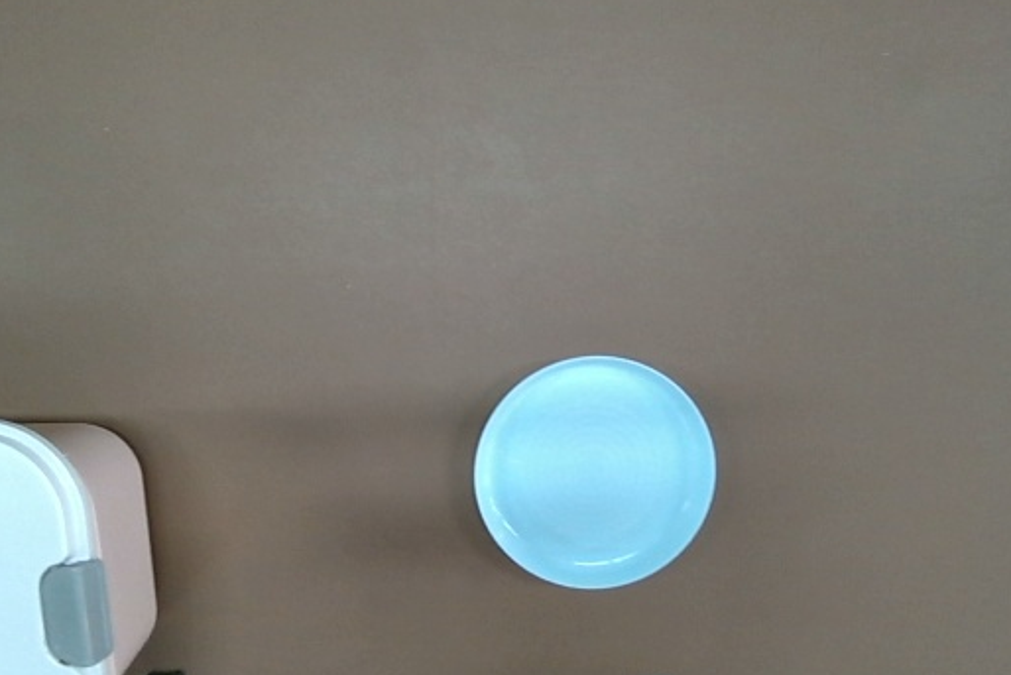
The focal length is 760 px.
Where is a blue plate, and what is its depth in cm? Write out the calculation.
Location: (593, 469)
Endpoints: (475, 472), (714, 472)
Size in pixels = 714 - 475 = 239 px
Actual size: about 18.4 cm
Depth = focal length * actual size / size in pixels = 760 * 18.4 / 239 = 58.5 cm
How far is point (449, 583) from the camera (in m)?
0.619
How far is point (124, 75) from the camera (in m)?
0.553
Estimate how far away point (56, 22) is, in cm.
54.7
